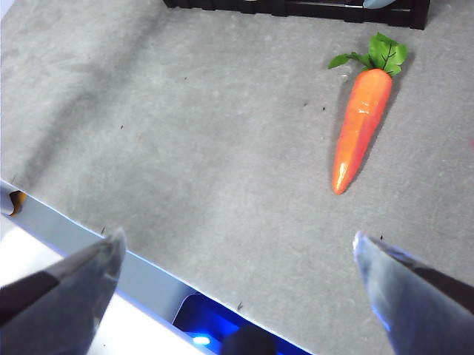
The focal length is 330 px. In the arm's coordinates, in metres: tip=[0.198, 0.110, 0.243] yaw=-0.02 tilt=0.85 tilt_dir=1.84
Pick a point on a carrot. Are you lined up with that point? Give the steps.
Carrot: at (386, 55)
Going straight down, the gripper lands at: (311, 296)
Error right in the picture: about 0.105 m
Error up in the picture: about 0.247 m
Picture right, in the arm's axes = (cos(yaw), sin(yaw)) = (cos(-0.02), sin(-0.02)) = (1.000, -0.020)
Picture up, in the arm's axes = (-sin(yaw), cos(yaw)) = (0.020, 1.000)
Move = error right * picture right + error up * picture up = 0.105 * (1.000, -0.020) + 0.247 * (0.020, 1.000) = (0.110, 0.245) m
Goal = tip + move = (0.198, 0.110) + (0.110, 0.245) = (0.308, 0.355) m
Length of the move = sqrt(0.110^2 + 0.245^2) = 0.269 m
Lined up (within 0.02 m)? 0.269 >= 0.02, so no
